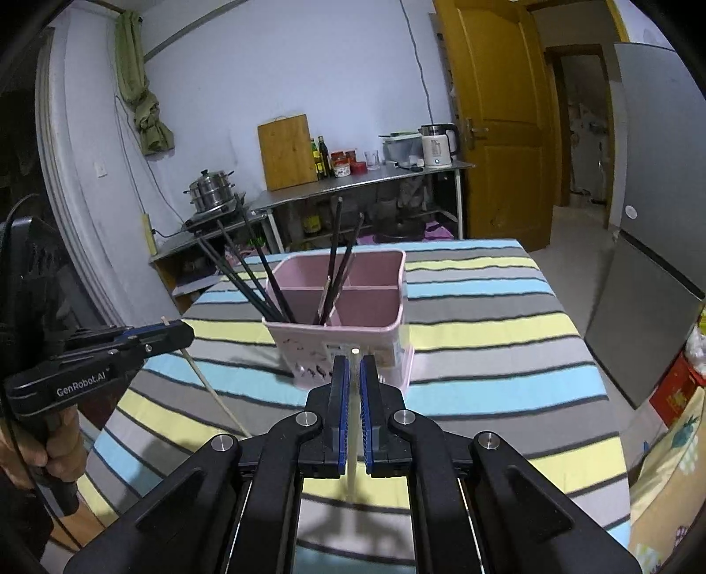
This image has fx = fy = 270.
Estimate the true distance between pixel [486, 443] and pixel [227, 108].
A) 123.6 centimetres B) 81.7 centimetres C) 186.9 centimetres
C
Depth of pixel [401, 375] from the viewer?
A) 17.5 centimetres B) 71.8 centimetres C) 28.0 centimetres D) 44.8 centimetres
C
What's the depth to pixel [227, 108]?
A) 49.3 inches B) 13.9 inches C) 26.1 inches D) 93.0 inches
A
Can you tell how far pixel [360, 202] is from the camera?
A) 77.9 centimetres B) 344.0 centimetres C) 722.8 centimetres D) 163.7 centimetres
D
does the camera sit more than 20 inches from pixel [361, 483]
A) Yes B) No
B
